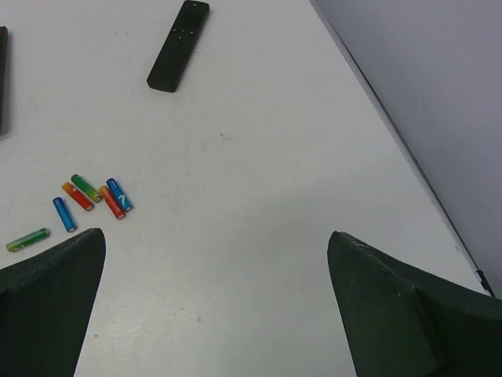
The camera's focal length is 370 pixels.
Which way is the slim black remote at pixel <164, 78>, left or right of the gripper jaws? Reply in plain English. It's left for the slim black remote at pixel <164, 78>.
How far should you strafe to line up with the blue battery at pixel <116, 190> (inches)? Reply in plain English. Estimate: 4.4in left.
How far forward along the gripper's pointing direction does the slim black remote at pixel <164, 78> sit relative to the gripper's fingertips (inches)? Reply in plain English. 12.6in forward.
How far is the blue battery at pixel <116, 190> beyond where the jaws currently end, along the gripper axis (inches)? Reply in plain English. 7.1in along the approach axis.
